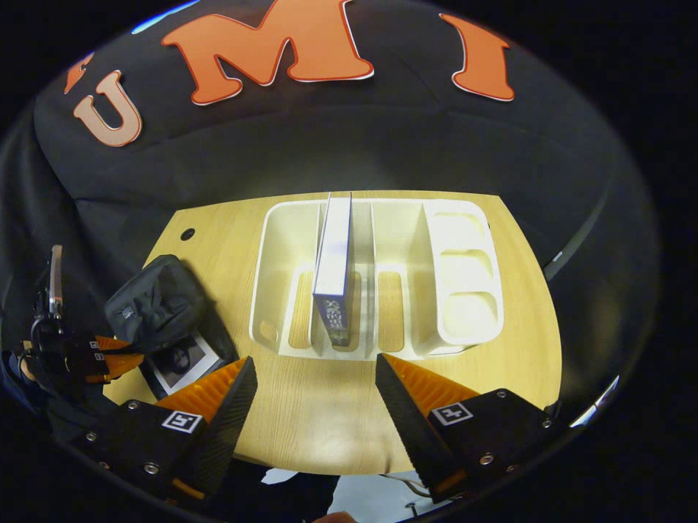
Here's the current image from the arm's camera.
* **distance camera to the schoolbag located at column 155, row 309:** 34.8 centimetres
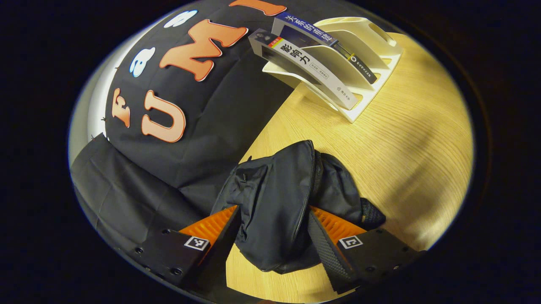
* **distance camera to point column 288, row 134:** 41.4 centimetres
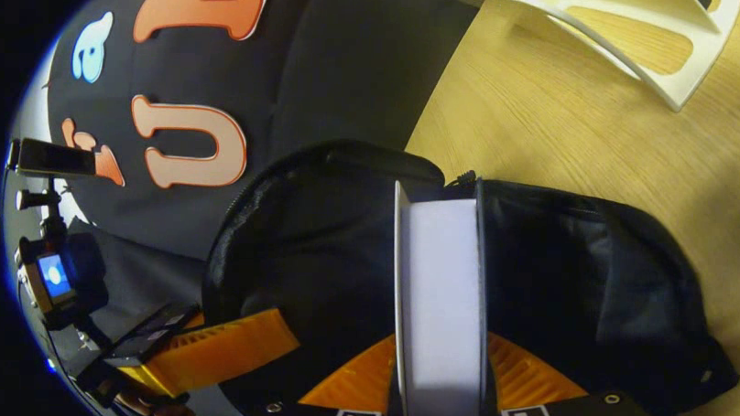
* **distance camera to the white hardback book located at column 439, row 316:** 10.4 centimetres
